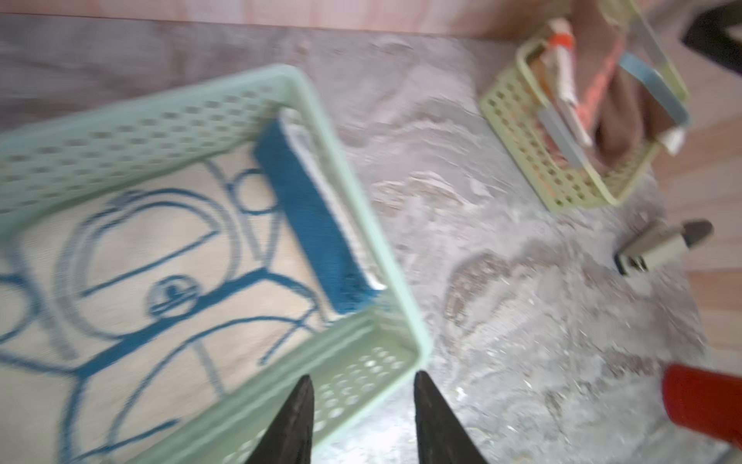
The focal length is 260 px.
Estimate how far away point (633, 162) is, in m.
0.351
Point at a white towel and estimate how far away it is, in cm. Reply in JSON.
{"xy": [160, 290], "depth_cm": 21.4}
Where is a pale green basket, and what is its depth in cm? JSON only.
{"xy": [70, 158], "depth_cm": 18.3}
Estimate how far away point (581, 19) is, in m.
0.295
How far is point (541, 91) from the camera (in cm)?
29.7
